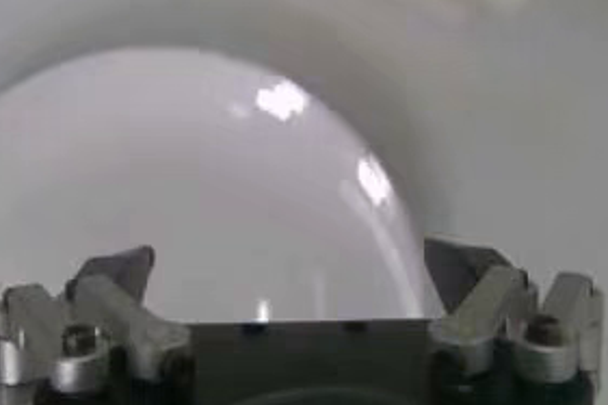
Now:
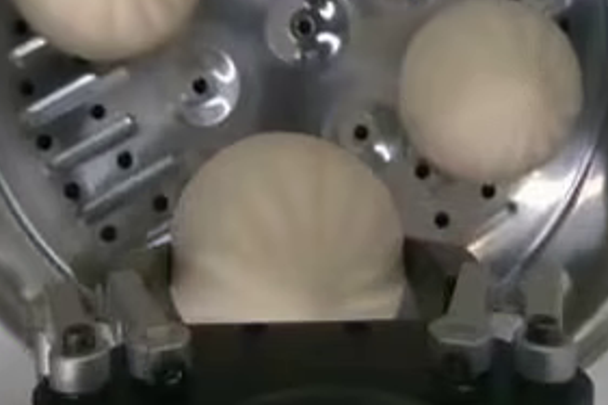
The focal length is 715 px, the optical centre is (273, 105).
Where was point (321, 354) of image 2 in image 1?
on the gripper
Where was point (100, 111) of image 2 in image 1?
out of view
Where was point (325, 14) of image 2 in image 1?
out of view
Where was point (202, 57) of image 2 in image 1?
out of view
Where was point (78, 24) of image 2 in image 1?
out of view
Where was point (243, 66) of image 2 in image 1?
out of view
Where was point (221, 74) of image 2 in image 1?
out of view
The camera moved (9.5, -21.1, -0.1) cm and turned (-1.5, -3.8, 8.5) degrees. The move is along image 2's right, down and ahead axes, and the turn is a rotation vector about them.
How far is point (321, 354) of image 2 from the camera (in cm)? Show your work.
Same point in image 1: it moves with the camera, so can't triangulate
Depth ≈ 15.8 cm
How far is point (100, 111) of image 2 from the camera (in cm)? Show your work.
Same point in image 1: out of view, so can't triangulate
Depth ≈ 29.4 cm
